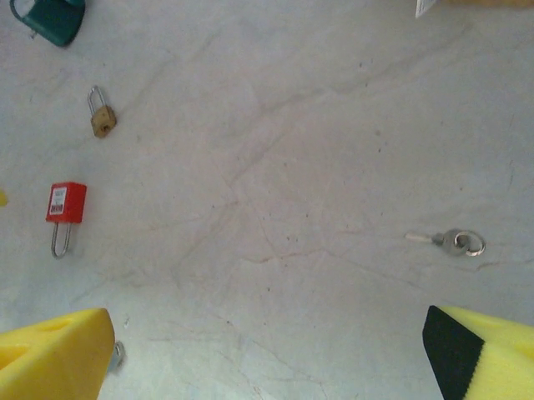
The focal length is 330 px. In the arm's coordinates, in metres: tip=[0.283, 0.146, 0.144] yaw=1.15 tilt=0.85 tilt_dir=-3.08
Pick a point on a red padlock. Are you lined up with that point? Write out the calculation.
Red padlock: pixel (68, 195)
Where the gripper would land if lowered straight down: (367, 304)
Error right in the image ≈ -0.311 m
Error up in the image ≈ 0.114 m
Image right, in the arm's axes = (cos(yaw), sin(yaw)) = (cos(1.15), sin(1.15)) = (0.408, 0.913)
Image up, in the arm's axes = (-sin(yaw), cos(yaw)) = (-0.913, 0.408)
Move = error right × image right + error up × image up = -0.311 × (0.408, 0.913) + 0.114 × (-0.913, 0.408) = (-0.231, -0.237) m
Goal = tip + move = (0.283, 0.146) + (-0.231, -0.237) = (0.052, -0.091) m
Length of the move = √((-0.231)² + (-0.237)²) = 0.331 m
Lined up (within 0.02 m)? 0.331 ≥ 0.02, so no
